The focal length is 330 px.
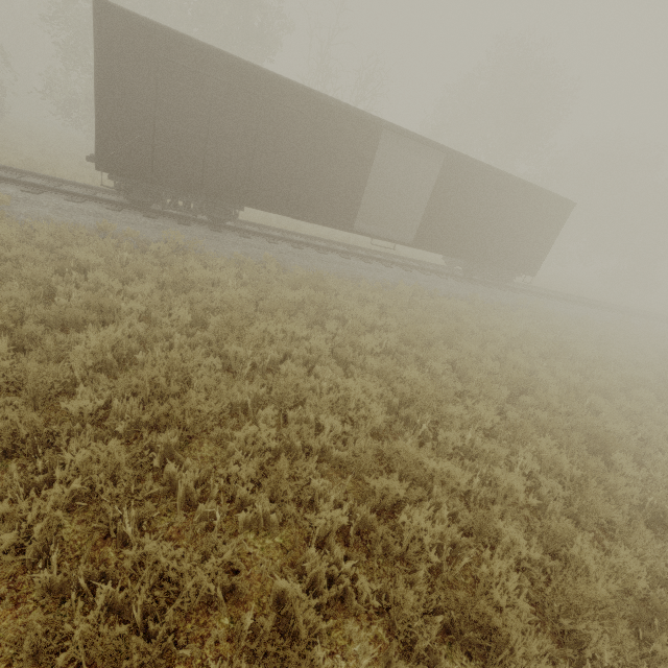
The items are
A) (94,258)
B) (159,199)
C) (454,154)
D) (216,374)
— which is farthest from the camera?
(454,154)

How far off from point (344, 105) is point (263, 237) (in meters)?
5.01

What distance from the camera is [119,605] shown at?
262 centimetres

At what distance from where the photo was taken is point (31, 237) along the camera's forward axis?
7.89 m

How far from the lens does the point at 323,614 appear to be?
3.07 m

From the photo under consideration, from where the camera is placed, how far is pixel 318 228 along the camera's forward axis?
21.2m

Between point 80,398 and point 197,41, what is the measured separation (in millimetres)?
9408

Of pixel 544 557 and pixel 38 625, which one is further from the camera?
pixel 544 557

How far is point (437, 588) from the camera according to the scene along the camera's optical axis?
3346 millimetres

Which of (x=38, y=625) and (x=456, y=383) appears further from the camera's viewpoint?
(x=456, y=383)

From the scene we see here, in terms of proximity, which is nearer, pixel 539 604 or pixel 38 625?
pixel 38 625

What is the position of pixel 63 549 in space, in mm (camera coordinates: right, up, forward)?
(-2388, -1901, 2945)

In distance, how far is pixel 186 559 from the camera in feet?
8.49

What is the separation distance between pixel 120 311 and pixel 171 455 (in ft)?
11.1

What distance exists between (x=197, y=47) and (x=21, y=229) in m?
6.23

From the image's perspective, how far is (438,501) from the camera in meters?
4.31

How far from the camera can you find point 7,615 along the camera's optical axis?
2.49 meters

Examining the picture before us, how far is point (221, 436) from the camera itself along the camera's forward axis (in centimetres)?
448

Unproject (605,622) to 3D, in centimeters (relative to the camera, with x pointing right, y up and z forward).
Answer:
(266, -282, 327)

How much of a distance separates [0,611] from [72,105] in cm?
2738

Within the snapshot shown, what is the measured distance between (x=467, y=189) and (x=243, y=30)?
709 inches

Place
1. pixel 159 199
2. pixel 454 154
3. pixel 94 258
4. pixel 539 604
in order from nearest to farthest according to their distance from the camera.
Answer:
pixel 539 604
pixel 94 258
pixel 159 199
pixel 454 154
